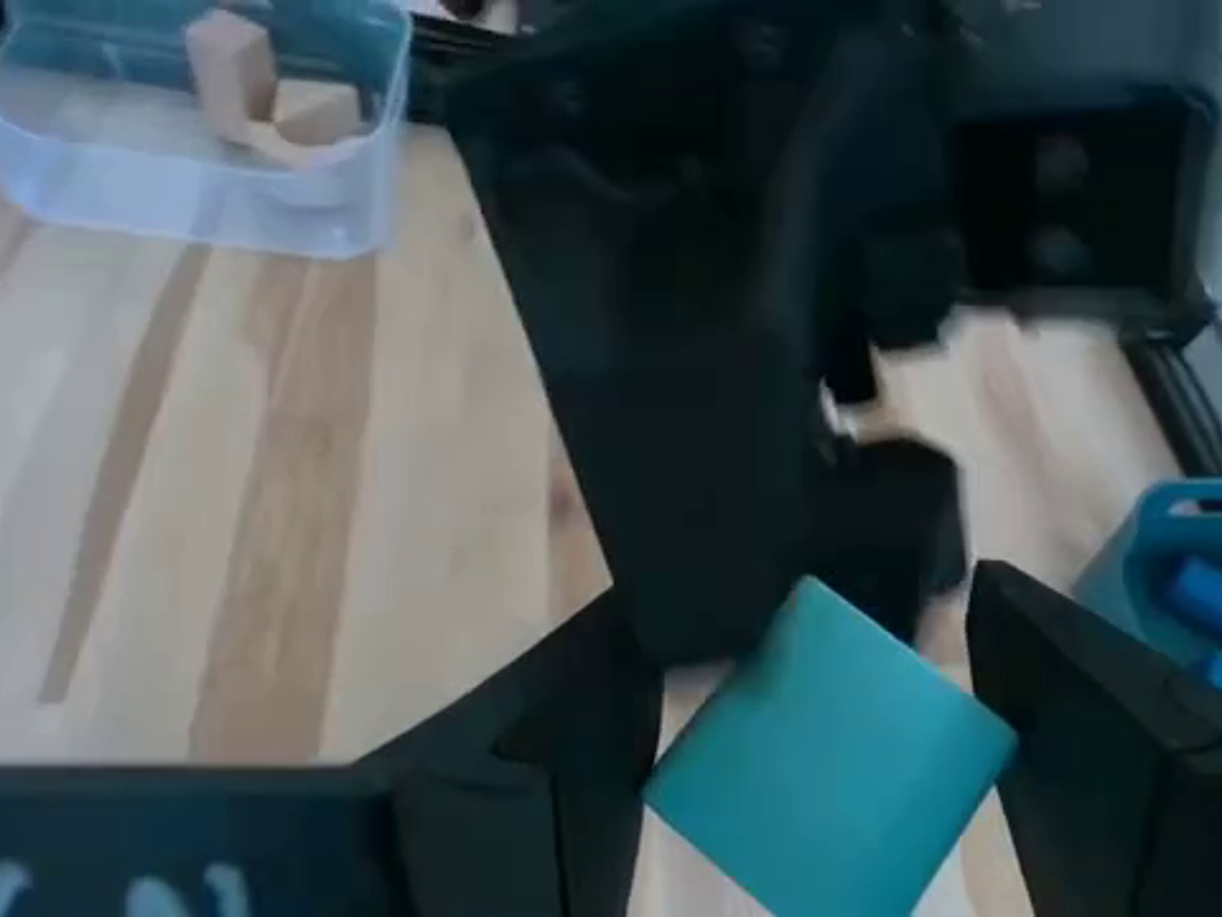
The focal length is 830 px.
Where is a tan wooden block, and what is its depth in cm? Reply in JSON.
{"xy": [225, 39], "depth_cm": 46.0}
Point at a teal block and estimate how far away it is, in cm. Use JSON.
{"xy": [826, 775], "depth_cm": 8.0}
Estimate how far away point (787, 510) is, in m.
0.082
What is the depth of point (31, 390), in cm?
37.1
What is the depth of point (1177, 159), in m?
0.131
